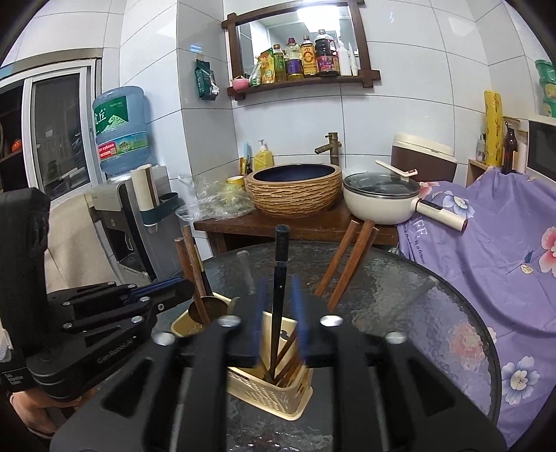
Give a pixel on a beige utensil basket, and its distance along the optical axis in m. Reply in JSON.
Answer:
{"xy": [263, 393], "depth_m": 0.157}

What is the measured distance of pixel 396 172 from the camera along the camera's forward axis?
0.630 m

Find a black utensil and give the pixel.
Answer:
(280, 257)

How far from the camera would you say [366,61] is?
70.5 centimetres

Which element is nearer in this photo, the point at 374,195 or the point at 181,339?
the point at 181,339

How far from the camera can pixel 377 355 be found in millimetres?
65

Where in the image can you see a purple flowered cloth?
(503, 261)

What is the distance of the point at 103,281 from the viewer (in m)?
0.828

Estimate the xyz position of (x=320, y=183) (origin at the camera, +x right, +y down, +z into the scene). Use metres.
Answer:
(0.143, -0.138, 0.699)

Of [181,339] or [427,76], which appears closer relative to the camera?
[181,339]

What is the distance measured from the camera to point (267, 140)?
108.0 centimetres

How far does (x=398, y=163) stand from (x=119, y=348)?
3.018ft

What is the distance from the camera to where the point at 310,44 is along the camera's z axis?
2.337ft

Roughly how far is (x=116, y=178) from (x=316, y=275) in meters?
0.890

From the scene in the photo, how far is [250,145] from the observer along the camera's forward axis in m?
1.122

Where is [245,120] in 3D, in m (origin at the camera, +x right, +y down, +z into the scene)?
(-0.178, -0.573, 1.068)

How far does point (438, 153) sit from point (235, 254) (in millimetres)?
833

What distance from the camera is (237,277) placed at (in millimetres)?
514

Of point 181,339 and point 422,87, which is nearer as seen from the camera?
point 181,339

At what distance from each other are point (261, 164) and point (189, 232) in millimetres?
903

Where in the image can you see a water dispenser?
(121, 138)
